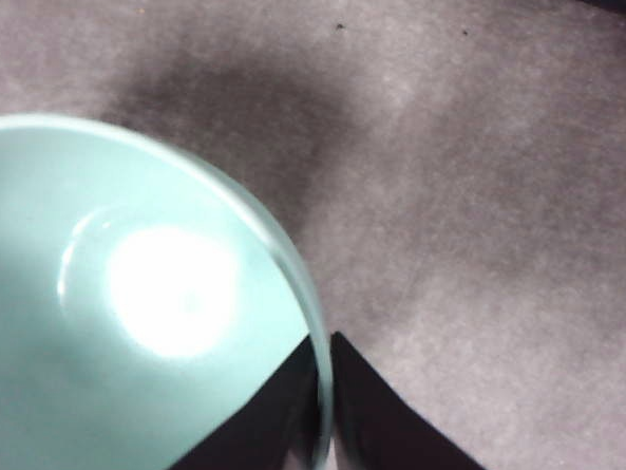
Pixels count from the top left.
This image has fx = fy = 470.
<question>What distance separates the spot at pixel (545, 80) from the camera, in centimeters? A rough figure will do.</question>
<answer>13 centimeters</answer>
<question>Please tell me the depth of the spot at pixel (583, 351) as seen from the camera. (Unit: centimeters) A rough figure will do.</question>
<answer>15 centimeters</answer>
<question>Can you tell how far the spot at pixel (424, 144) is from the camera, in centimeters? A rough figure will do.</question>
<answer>14 centimeters</answer>
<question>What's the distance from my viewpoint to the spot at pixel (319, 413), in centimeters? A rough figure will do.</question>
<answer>10 centimeters</answer>
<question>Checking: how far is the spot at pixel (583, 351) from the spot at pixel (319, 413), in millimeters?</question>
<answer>93 millimeters</answer>
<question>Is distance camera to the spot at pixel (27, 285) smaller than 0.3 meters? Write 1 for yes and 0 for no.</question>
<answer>1</answer>
